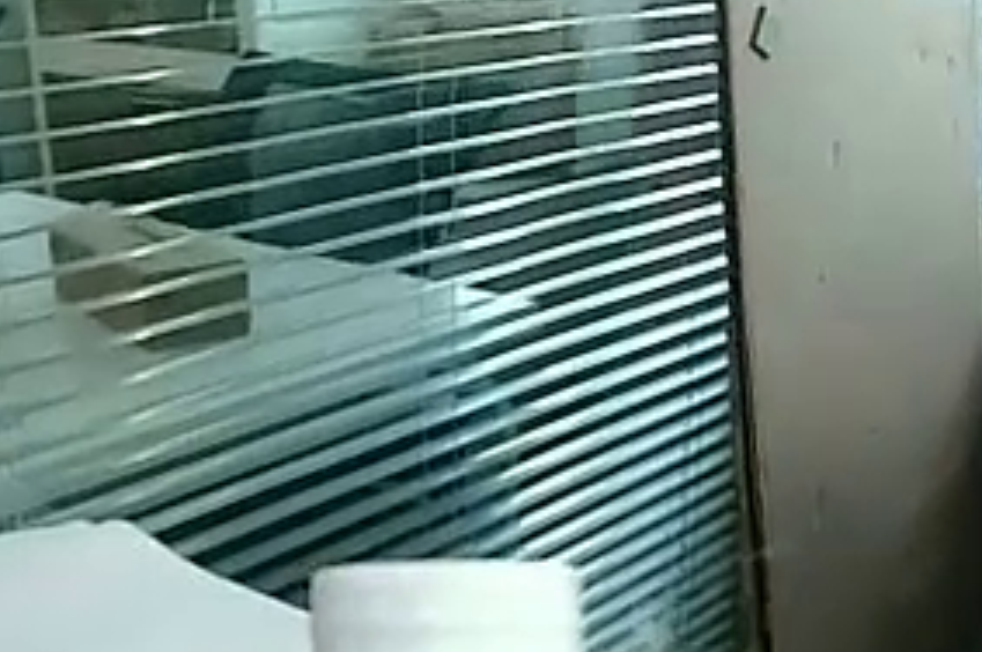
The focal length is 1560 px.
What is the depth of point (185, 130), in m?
0.88
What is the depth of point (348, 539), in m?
1.04
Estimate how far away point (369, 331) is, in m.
1.03
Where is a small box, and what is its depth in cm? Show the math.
Location: (161, 286)
Edge pixels: (133, 342), (164, 225)
Span in the image = sqrt((164 - 133)**2 + (342 - 225)**2) = 121 px
True span ~ 6.8 cm
Distance from the camera = focal length * true span / span in the image = 1560 * 6.8 / 121 = 87.7 cm
